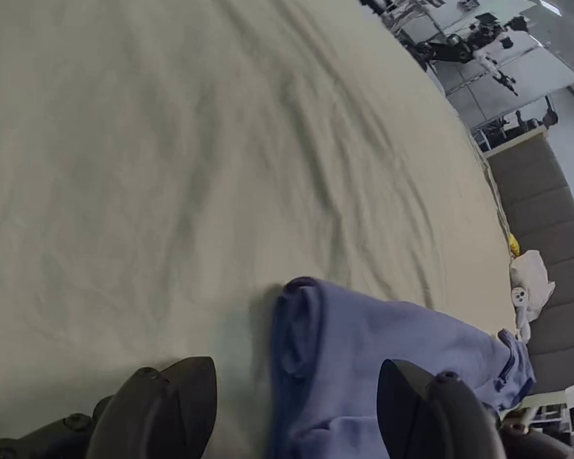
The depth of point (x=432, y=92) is 0.759 m.
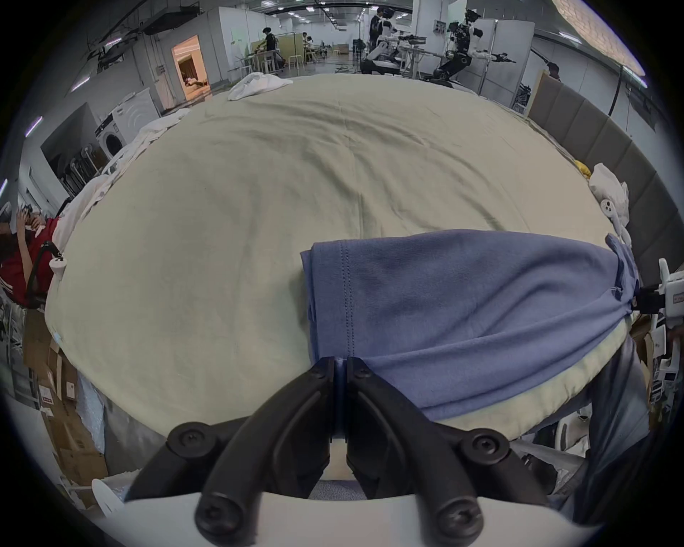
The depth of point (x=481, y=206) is 0.178 m.
